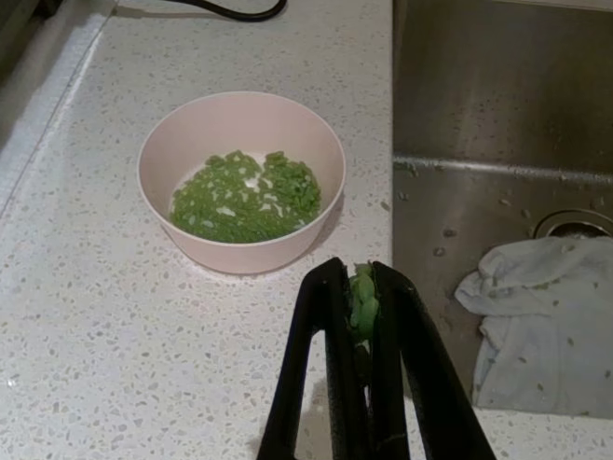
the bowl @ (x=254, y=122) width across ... 11.5 cm
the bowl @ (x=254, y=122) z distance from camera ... 37.8 cm
